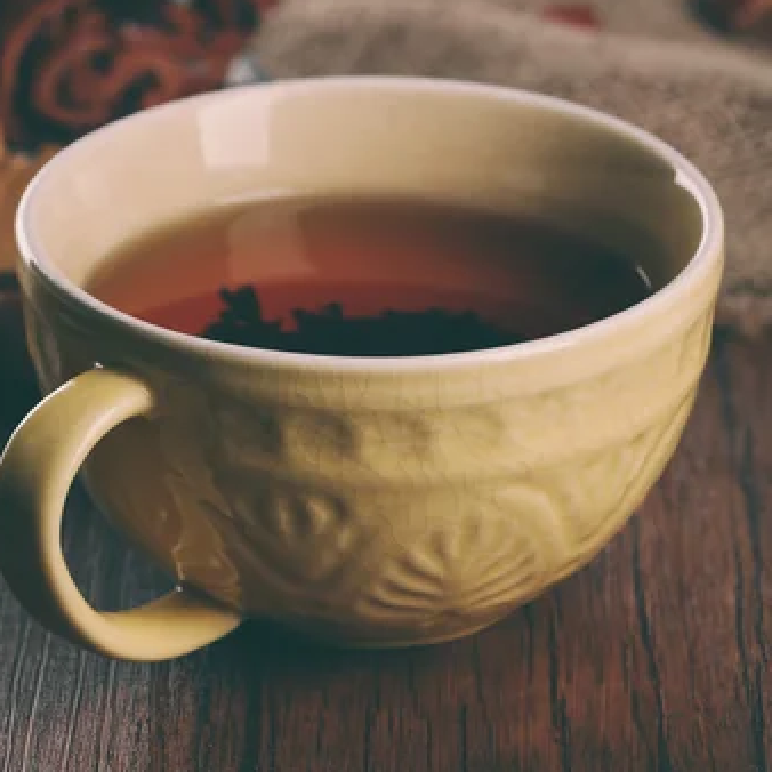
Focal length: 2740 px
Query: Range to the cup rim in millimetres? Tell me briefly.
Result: The cup rim is at a depth of 368 mm.
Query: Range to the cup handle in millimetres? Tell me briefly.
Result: The cup handle is at a depth of 369 mm.
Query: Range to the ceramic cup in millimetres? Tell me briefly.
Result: The ceramic cup is at a depth of 372 mm.
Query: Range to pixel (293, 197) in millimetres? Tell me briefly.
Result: Pixel (293, 197) is at a depth of 458 mm.
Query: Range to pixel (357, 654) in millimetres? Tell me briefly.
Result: Pixel (357, 654) is at a depth of 413 mm.
